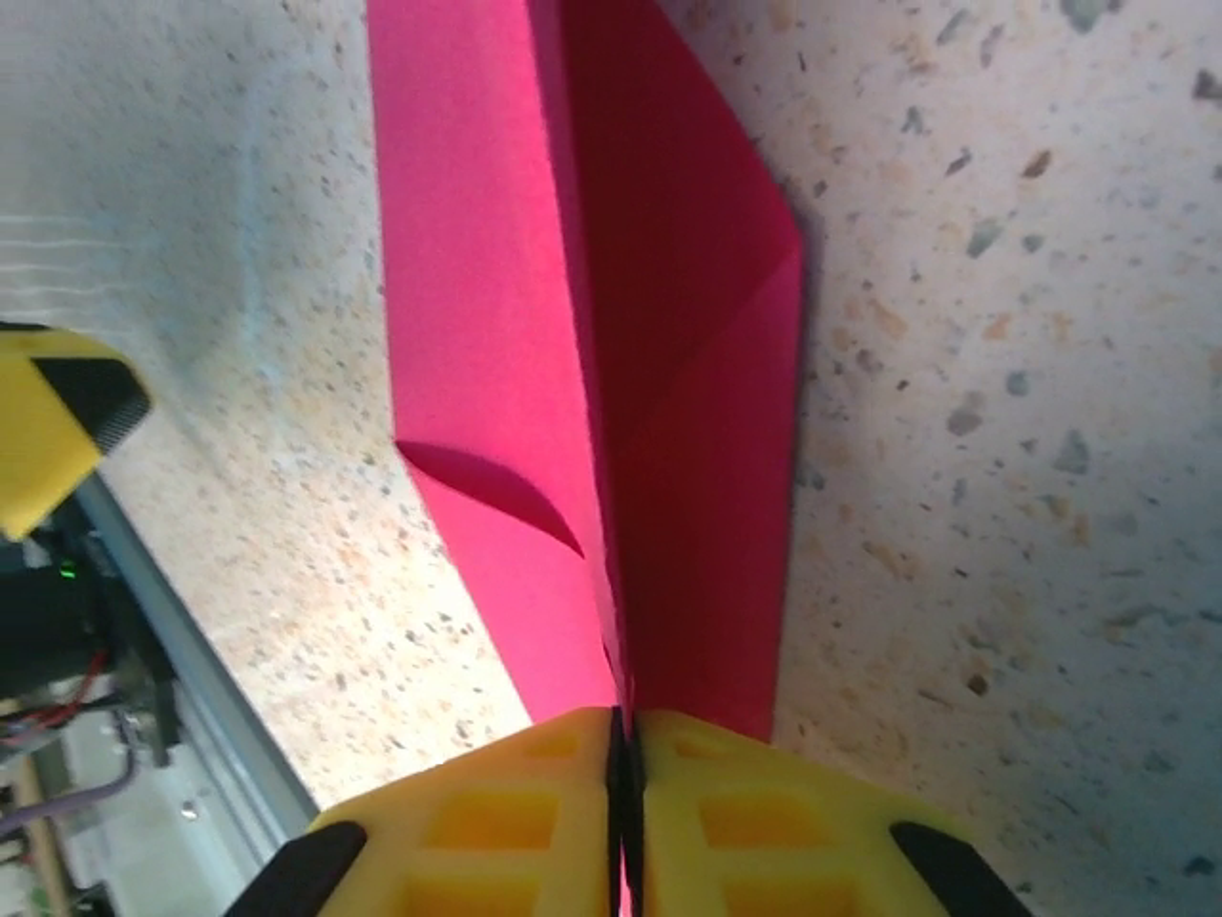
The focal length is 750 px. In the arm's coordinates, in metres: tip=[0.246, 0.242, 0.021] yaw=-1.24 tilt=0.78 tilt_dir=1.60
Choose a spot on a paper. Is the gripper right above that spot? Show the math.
Paper: at (480, 287)
Spot straight below the gripper: (703, 693)
Offset right in the image ≈ -0.043 m
Offset up in the image ≈ 0.055 m
Image right, in the arm's axes = (cos(yaw), sin(yaw)) = (cos(-1.24), sin(-1.24)) = (0.325, -0.946)
Image up, in the arm's axes = (-sin(yaw), cos(yaw)) = (0.946, 0.325)
Move = offset right × image right + offset up × image up = -0.043 × (0.325, -0.946) + 0.055 × (0.946, 0.325) = (0.038, 0.059) m
New position = tip + move = (0.246, 0.242) + (0.038, 0.059) = (0.284, 0.301) m
Distance to move = √(0.038² + 0.059²) = 0.070 m
Lined up (within 0.02 m)? 0.070 ≥ 0.02, so no
